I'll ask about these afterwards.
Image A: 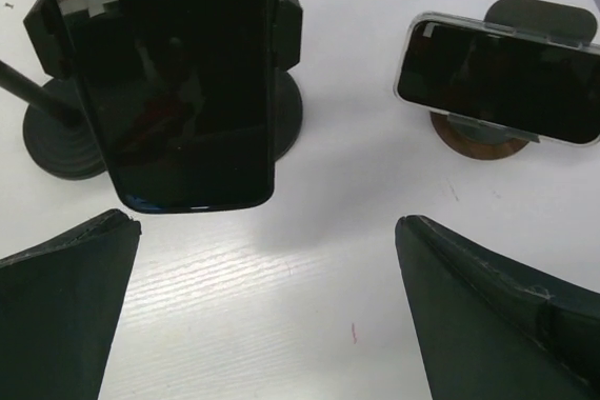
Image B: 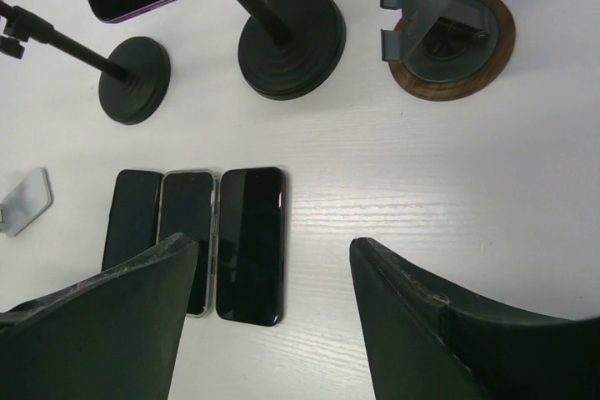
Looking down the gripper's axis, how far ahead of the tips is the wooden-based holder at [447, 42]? That'd be 19.3 centimetres.
